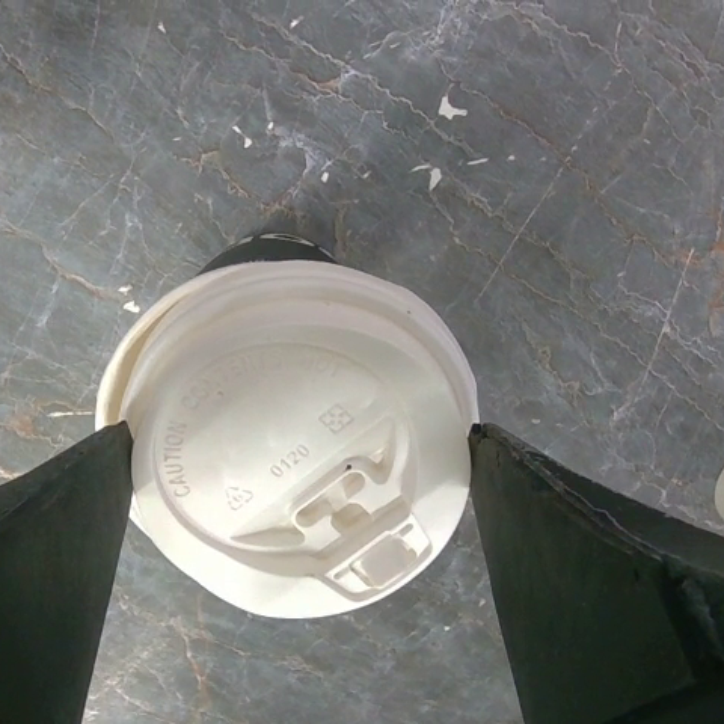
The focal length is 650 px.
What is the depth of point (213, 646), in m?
0.34
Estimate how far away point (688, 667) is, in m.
0.06
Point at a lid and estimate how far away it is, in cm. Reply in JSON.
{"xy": [288, 380], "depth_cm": 14.3}
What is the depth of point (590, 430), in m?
0.30
